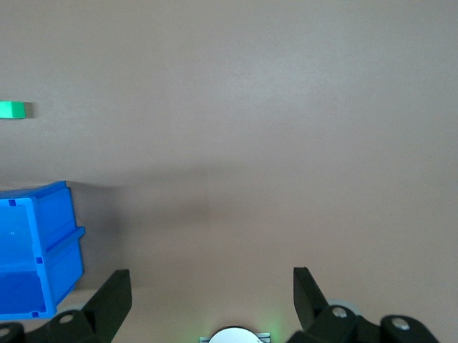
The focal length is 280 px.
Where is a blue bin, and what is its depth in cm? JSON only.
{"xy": [40, 234], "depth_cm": 52.7}
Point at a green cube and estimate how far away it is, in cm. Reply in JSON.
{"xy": [13, 110], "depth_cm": 58.8}
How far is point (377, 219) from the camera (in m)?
0.647
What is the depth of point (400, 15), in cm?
55.8
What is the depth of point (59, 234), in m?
0.596
